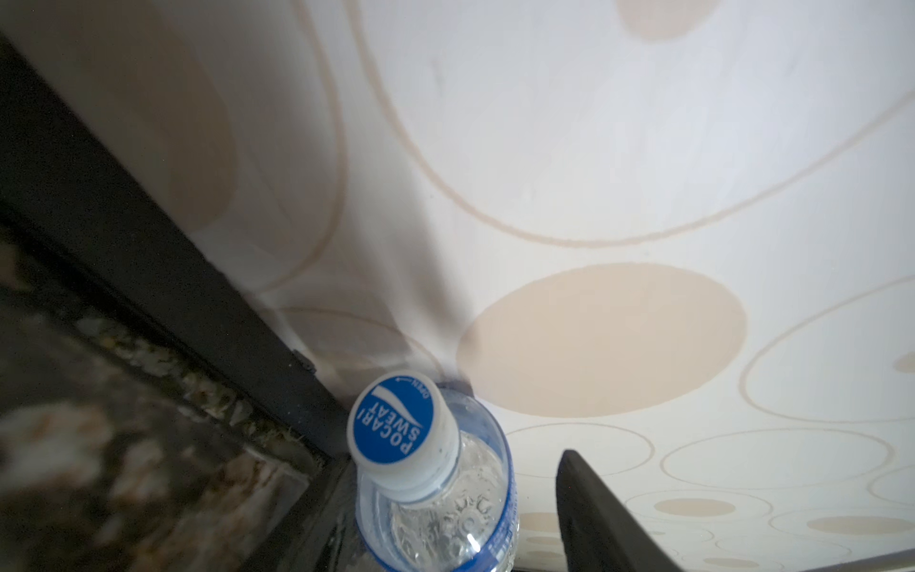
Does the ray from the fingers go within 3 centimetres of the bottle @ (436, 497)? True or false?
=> True.
